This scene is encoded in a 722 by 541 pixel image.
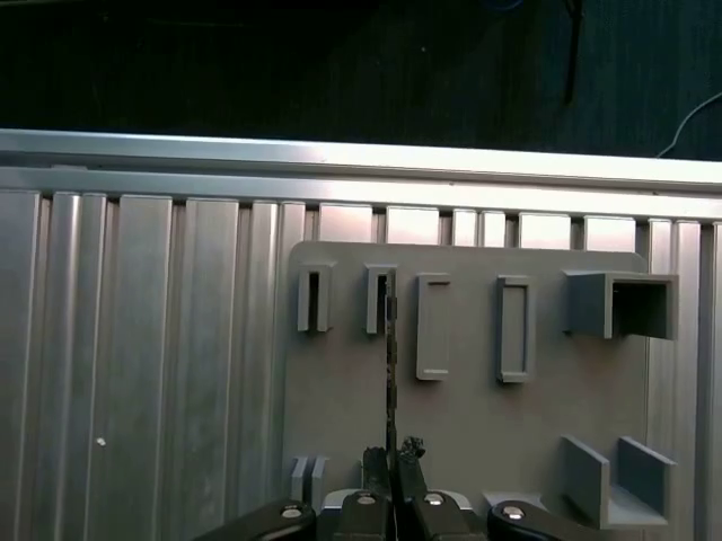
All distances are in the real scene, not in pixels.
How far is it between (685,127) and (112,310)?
136.7 centimetres

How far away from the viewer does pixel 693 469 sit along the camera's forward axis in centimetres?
26.5

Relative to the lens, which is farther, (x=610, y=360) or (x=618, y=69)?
(x=618, y=69)

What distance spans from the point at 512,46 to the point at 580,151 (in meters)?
0.32

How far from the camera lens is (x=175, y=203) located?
10.44 inches

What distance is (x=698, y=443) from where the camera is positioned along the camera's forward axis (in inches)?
10.44

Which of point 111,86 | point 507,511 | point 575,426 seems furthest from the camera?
point 111,86

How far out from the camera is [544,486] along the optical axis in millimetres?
255

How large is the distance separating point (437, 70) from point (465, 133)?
175 mm

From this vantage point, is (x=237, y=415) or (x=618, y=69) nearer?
(x=237, y=415)

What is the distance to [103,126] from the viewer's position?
1098mm

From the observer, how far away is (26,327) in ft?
0.85

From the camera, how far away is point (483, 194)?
10.47 inches

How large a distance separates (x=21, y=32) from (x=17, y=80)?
0.408 ft

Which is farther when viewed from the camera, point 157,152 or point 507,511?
point 157,152

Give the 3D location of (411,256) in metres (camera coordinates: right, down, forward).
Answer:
(0.030, -0.012, 0.258)

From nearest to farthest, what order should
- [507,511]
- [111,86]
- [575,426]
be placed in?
[507,511]
[575,426]
[111,86]

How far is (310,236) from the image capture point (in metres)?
0.27

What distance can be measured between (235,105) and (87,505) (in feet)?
3.34

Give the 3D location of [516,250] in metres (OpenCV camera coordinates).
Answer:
(0.091, -0.015, 0.259)

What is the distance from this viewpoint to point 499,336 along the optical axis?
0.830 feet

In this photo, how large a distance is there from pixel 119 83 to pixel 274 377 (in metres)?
1.14

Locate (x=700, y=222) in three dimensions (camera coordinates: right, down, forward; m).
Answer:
(0.208, -0.033, 0.270)
